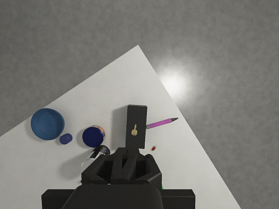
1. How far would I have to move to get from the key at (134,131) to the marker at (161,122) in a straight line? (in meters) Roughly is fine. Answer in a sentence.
distance from the key at (134,131) to the marker at (161,122) is roughly 0.12 meters
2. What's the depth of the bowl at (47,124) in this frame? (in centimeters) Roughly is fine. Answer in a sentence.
In this image, the depth of the bowl at (47,124) is roughly 47 centimeters.
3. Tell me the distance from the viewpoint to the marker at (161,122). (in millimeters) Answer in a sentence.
The depth of the marker at (161,122) is 459 millimeters.
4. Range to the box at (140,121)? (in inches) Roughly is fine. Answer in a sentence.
In camera coordinates, the box at (140,121) has a depth of 16 inches.
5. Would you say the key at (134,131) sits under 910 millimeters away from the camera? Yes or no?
yes
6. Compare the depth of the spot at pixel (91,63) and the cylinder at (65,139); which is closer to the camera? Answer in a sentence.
Checking the spot at pixel (91,63) against the cylinder at (65,139), the one with less depth is the cylinder at (65,139).
